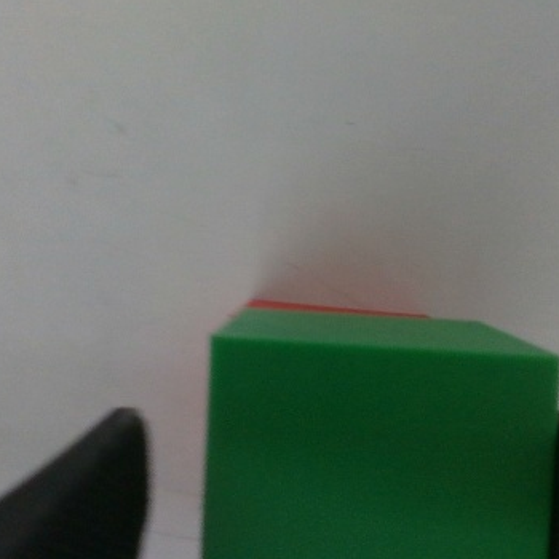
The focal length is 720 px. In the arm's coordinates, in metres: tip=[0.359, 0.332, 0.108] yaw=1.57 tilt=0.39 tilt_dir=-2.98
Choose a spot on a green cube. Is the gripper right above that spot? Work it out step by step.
Green cube: pixel (385, 414)
Where the gripper would land: (339, 462)
Offset right in the image ≈ 0.008 m
Offset up in the image ≈ 0.008 m
Image right, in the arm's axes = (cos(yaw), sin(yaw)) = (cos(1.57), sin(1.57)) = (0.001, 1.000)
Image up, in the arm's axes = (-sin(yaw), cos(yaw)) = (-1.000, 0.001)
Move = offset right · image right + offset up · image up = 0.008 · (0.001, 1.000) + 0.008 · (-1.000, 0.001) = (-0.008, 0.008) m
New position = tip + move = (0.359, 0.332) + (-0.008, 0.008) = (0.351, 0.340) m
Distance to move = √((-0.008)² + 0.008²) = 0.011 m
Lined up (within 0.02 m)? 0.011 < 0.02, so yes
